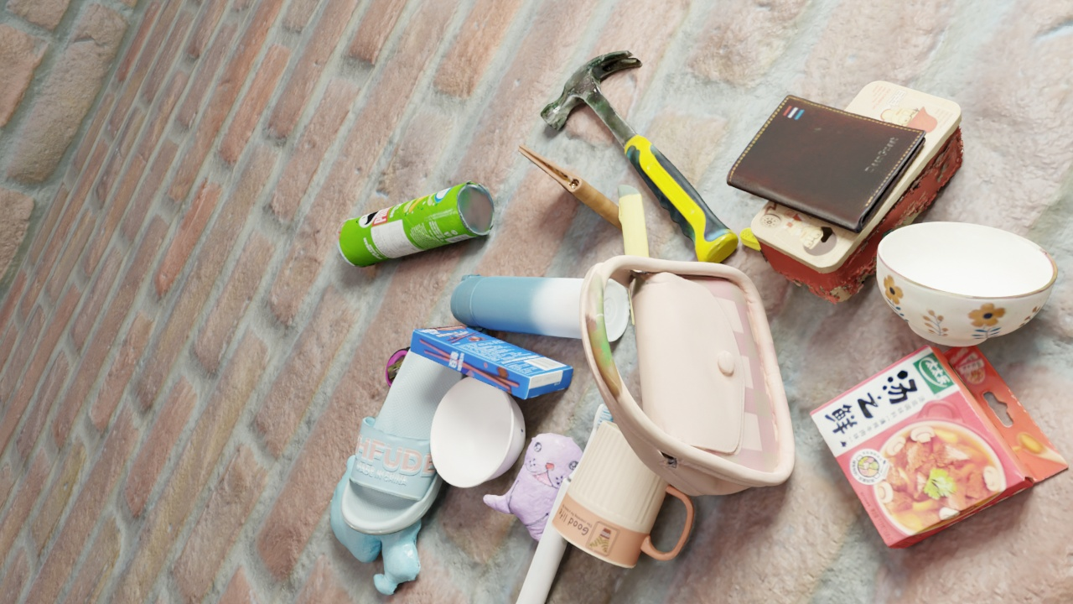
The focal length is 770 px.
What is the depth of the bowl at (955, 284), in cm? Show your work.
Edges: (875, 278), (1056, 278)
Physical size ≈ 13.2 cm
Apparent size = 1056 - 875 = 181 px
Depth = focal length × physical size / apparent size = 770 × 13.2 / 181 = 56.2 cm
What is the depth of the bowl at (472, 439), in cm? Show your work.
Edges: (469, 377), (469, 487)
Physical size ≈ 11.9 cm
Apparent size = 487 - 377 = 110 px
Depth = focal length × physical size / apparent size = 770 × 11.9 / 110 = 83.3 cm
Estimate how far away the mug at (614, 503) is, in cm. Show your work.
Edges: (572, 474), (689, 533)
Physical size ≈ 11.7 cm
Apparent size = √((689 - 572)² + (533 - 474)²) = 131 px
Depth = focal length × physical size / apparent size = 770 × 11.7 / 131 = 68.8 cm
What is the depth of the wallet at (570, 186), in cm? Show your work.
Edges: (518, 146), (621, 223)
Physical size ≈ 13.8 cm
Apparent size = √((621 - 518)² + (223 - 146)²) = 129 px
Depth = focal length × physical size / apparent size = 770 × 13.8 / 129 = 82.4 cm
